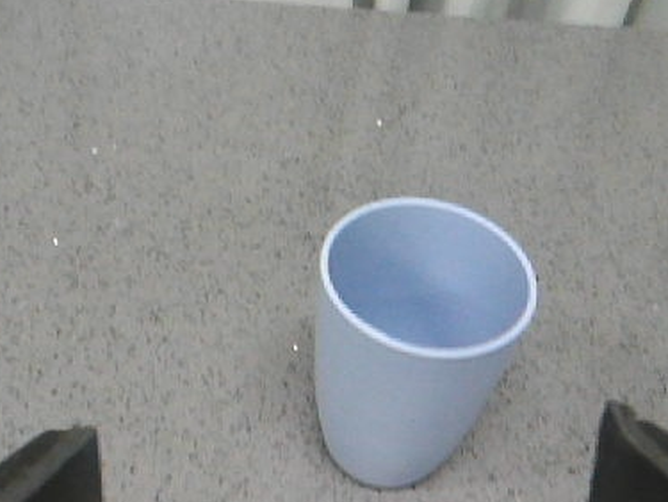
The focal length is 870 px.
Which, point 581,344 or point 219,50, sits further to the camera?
point 219,50

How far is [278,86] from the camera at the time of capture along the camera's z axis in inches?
22.23

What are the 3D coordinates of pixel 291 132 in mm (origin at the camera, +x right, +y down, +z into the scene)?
(-26, -72, 532)

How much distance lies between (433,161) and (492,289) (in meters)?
0.202

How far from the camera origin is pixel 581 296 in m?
0.461

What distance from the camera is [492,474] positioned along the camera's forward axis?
0.376 meters

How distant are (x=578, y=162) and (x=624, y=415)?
1.509 feet

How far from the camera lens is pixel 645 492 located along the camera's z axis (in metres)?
0.096

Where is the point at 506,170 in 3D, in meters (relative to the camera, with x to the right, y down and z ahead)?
(0.105, -0.049, 0.532)

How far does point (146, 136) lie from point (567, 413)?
282 mm

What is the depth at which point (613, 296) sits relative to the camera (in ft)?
1.523

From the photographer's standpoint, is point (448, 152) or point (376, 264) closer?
point (376, 264)

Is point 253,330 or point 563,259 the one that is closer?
point 253,330

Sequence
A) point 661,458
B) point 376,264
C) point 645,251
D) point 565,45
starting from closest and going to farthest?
point 661,458 < point 376,264 < point 645,251 < point 565,45

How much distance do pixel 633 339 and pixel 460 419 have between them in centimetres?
16.2

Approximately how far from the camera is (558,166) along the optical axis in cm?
54.0

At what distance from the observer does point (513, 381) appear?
415 millimetres

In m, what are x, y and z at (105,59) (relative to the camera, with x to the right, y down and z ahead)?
(-0.144, -0.121, 0.562)

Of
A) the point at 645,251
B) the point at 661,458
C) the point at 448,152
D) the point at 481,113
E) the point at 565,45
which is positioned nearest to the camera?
the point at 661,458

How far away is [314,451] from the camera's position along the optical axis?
374mm

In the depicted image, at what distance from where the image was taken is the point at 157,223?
0.462 m

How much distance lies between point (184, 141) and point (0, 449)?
0.219 m

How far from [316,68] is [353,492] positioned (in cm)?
31.5
